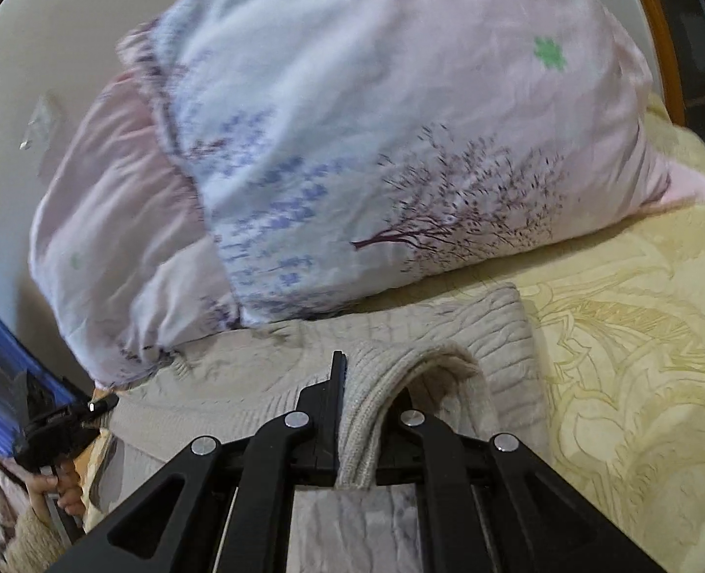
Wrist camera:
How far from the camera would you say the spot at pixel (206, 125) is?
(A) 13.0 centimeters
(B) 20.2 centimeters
(B) 20.2 centimeters
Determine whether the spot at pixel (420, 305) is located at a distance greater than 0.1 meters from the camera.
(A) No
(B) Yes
(B) Yes
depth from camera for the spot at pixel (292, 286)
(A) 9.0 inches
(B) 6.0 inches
(A) 9.0 inches
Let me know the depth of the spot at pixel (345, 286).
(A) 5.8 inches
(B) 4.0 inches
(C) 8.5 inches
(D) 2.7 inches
(C) 8.5 inches
